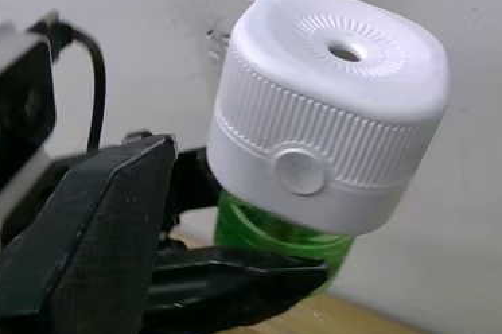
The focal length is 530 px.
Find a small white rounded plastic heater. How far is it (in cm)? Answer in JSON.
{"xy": [333, 100], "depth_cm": 10.4}
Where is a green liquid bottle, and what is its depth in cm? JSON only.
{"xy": [249, 228], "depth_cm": 14.0}
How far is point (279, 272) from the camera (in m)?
0.14
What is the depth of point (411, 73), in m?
0.12
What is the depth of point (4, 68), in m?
0.14
